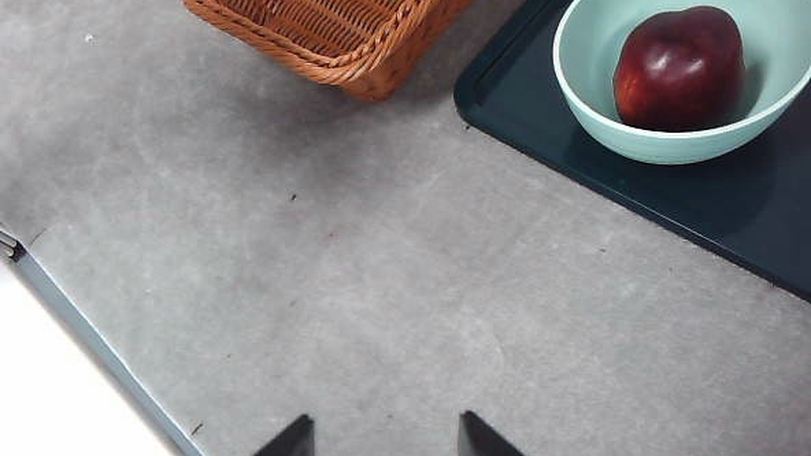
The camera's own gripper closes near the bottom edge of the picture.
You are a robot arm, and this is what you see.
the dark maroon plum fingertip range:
25.8 cm
